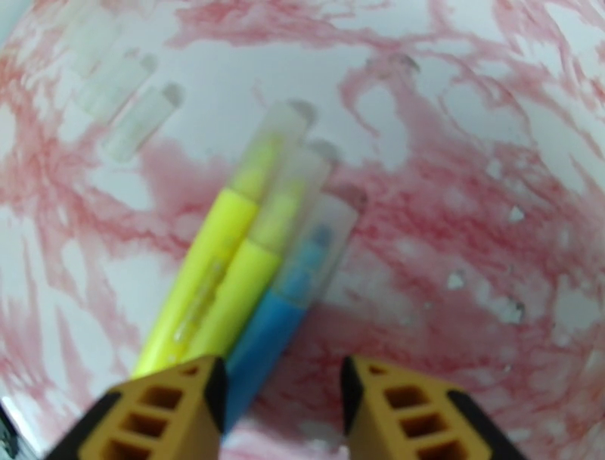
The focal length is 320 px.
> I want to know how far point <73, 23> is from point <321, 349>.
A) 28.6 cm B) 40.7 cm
A)
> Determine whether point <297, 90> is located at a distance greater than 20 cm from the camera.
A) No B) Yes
A)
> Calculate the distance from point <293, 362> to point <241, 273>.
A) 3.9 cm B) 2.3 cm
A)
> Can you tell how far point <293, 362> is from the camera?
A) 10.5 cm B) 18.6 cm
A)
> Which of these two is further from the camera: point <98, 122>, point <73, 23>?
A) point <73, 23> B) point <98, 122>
A)
